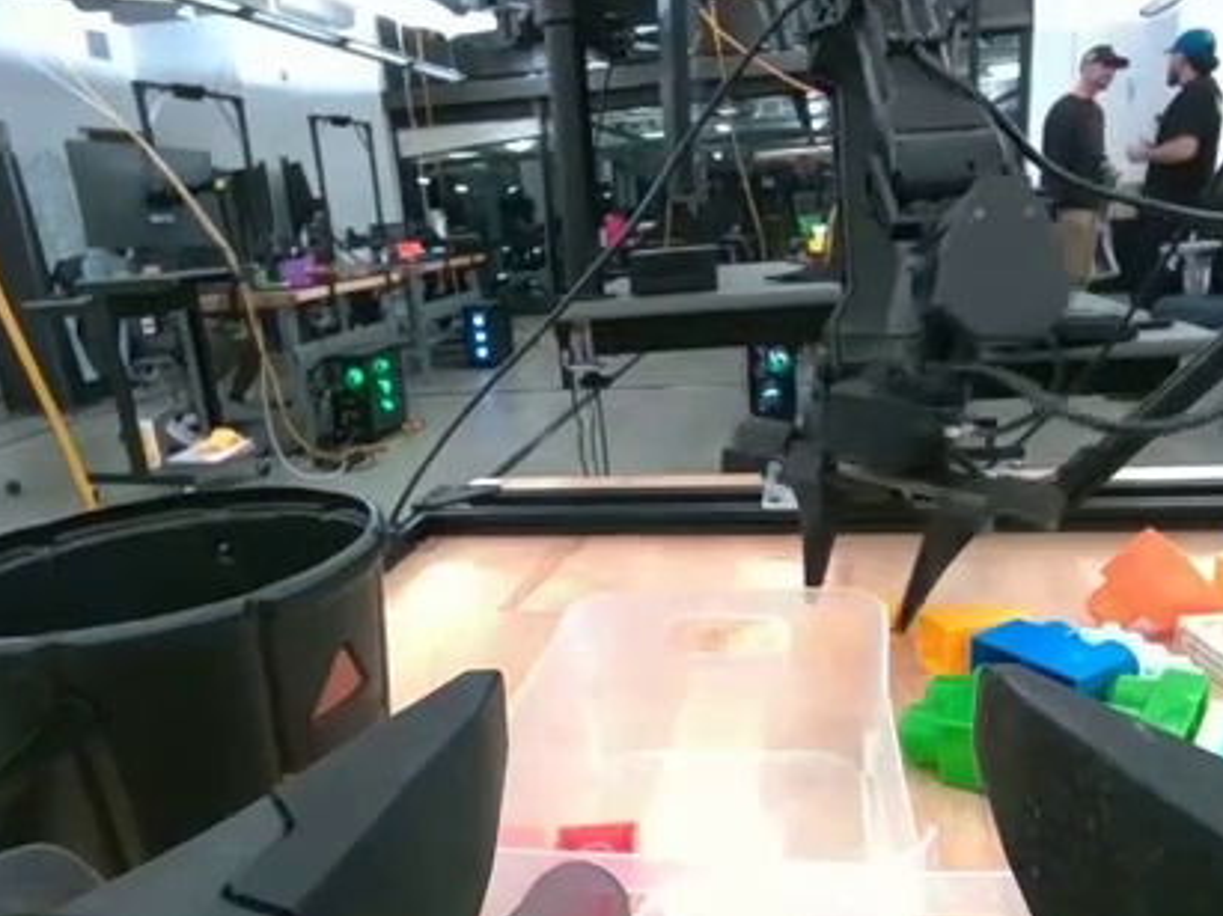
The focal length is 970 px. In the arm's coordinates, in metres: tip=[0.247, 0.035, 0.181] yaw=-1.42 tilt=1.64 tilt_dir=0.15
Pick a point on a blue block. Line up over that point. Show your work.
Blue block: pixel (1039, 643)
Spot straight below the gripper: below the picture
Offset right in the picture ≈ 0.162 m
Offset up in the picture ≈ 0.318 m
Picture right, in the arm's axes = (cos(yaw), sin(yaw)) = (cos(-1.42), sin(-1.42)) = (0.150, -0.989)
Picture up, in the arm's axes = (-sin(yaw), cos(yaw)) = (0.989, 0.150)
Move = offset right · picture right + offset up · picture up = 0.162 · (0.150, -0.989) + 0.318 · (0.989, 0.150) = (0.339, -0.113) m
New position = tip + move = (0.247, 0.035) + (0.339, -0.113) = (0.586, -0.078) m
Length of the move = √(0.339² + (-0.113)²) = 0.357 m
Lined up already (within 0.02 m)? 0.357 ≥ 0.02, so no
